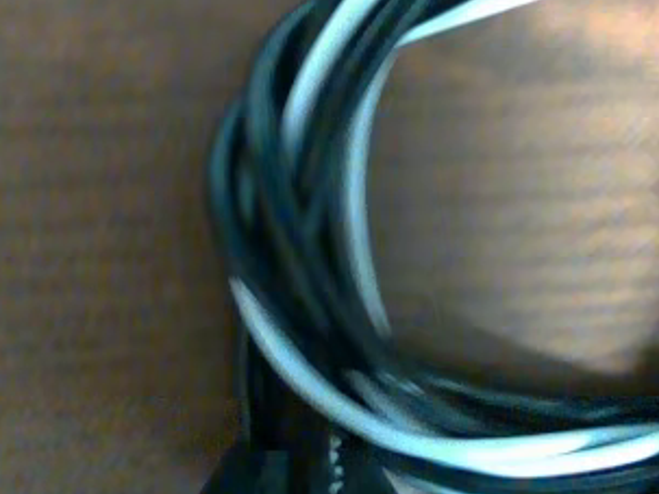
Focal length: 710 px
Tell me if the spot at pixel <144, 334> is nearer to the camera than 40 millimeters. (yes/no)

no

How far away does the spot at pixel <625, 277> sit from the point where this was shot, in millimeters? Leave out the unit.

113

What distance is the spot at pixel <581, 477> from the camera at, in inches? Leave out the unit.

4.1

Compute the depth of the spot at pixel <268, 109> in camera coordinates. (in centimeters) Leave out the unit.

9.0

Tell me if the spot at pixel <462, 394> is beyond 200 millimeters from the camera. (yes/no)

no

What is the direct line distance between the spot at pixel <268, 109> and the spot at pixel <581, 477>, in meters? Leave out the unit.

0.070

